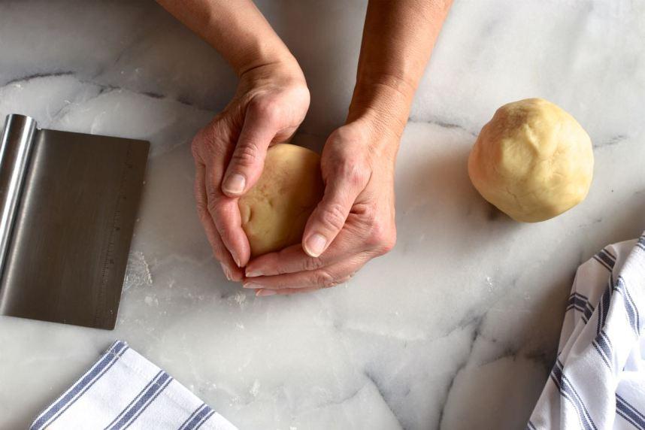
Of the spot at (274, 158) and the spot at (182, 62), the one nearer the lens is the spot at (274, 158).
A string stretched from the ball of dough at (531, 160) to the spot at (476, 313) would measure 143 millimeters.
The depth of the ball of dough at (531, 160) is 664 millimeters.
